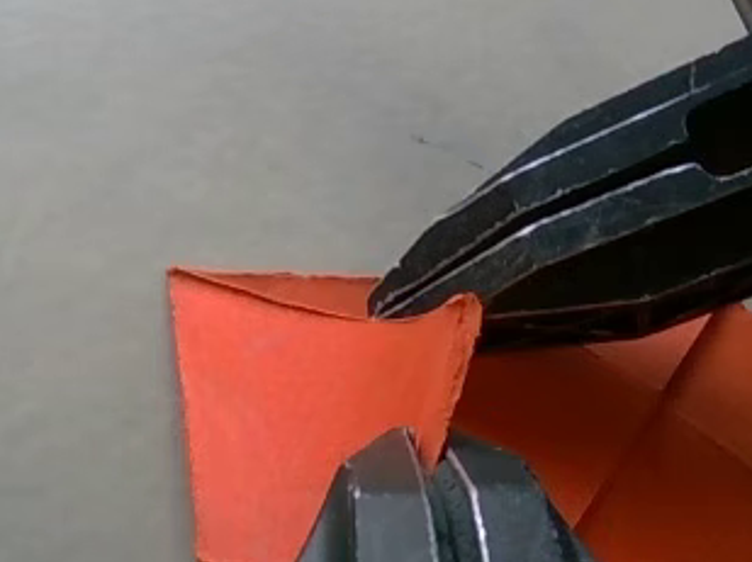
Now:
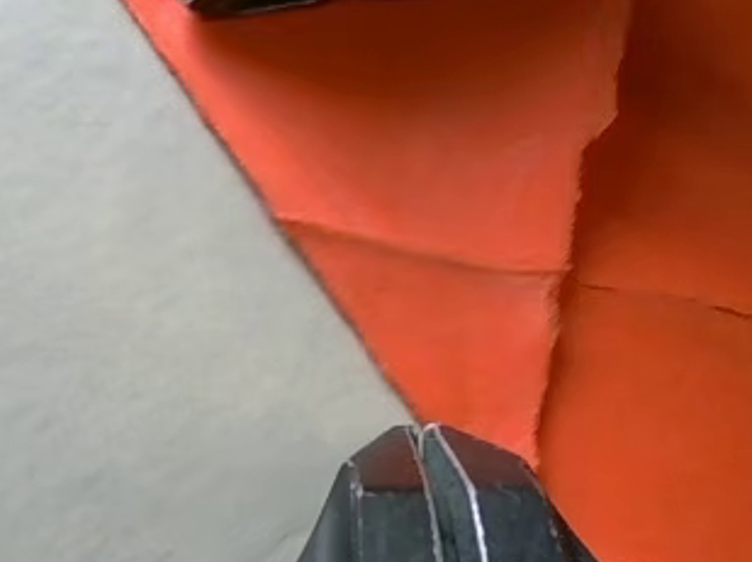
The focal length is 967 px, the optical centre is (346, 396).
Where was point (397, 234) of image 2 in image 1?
out of view
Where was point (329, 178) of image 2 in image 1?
out of view
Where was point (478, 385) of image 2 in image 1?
out of view
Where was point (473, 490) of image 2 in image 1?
on the gripper
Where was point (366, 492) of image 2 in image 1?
on the gripper
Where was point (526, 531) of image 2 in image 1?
on the gripper
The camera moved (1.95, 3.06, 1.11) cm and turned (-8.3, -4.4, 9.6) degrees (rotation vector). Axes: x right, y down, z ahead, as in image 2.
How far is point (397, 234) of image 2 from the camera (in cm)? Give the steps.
Same point in image 1: out of view, so can't triangulate
Depth by eye: about 11.4 cm
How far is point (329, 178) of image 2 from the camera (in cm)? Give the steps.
Same point in image 1: out of view, so can't triangulate
Depth by eye: about 11.9 cm
